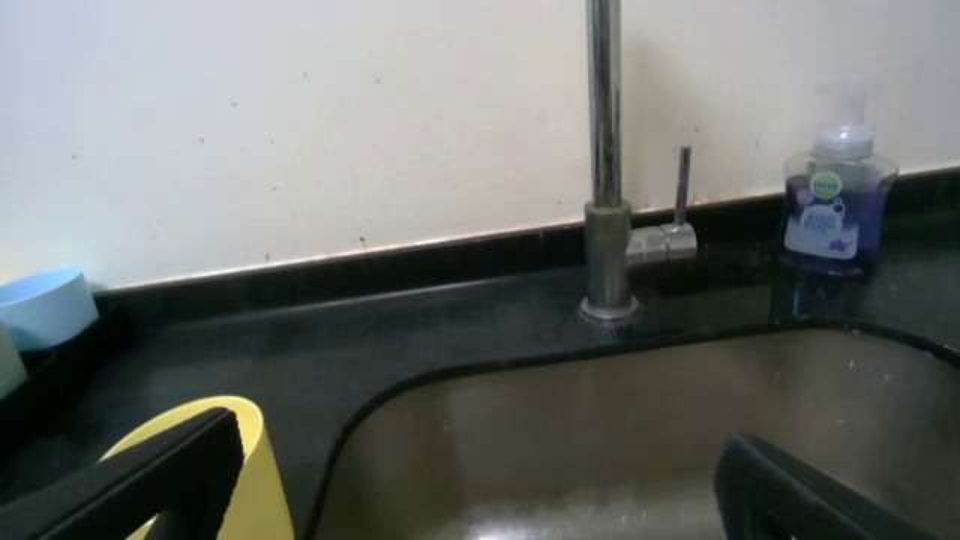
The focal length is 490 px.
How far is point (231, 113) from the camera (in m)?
0.445
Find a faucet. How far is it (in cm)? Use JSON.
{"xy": [621, 248], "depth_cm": 40.2}
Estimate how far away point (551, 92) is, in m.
0.447
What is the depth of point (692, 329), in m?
0.392
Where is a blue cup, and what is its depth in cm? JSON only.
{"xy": [48, 308], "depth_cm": 43.0}
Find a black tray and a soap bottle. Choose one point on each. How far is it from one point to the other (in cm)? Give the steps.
Black tray: at (62, 366), depth ~ 42.1 cm
Soap bottle: at (842, 177), depth ~ 41.2 cm
Gap in the image plane ~ 68.7 cm
Depth gap = 42.1 - 41.2 = 0.9 cm
Distance = sqrt(gap in the image plane**2 + depth gap**2) = sqrt(68.7**2 + 0.9**2) = 68.7 cm
